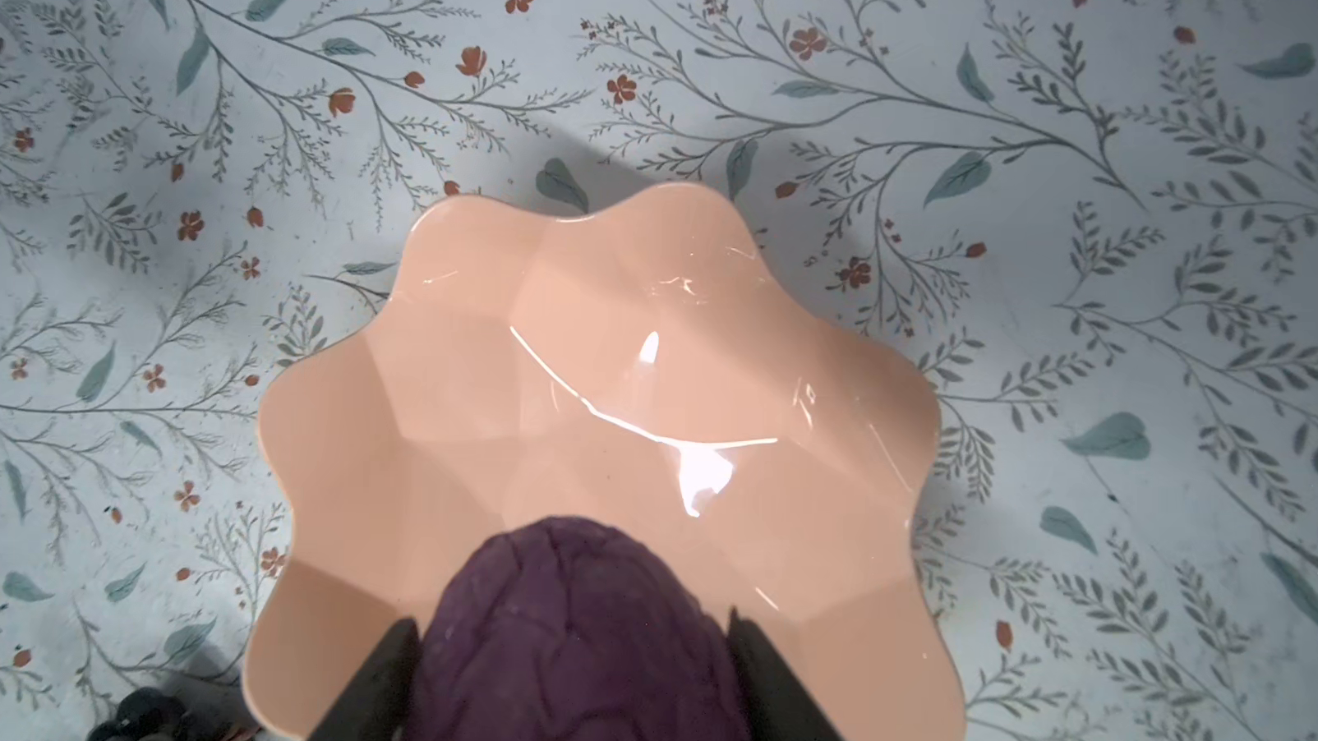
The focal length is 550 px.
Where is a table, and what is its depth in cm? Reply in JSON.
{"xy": [74, 113], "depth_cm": 32.3}
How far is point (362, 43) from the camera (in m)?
0.30
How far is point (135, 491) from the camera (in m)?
0.29
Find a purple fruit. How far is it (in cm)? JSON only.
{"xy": [568, 692], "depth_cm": 7.4}
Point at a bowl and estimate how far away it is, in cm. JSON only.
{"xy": [587, 334], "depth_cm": 24.2}
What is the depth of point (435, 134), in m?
0.29
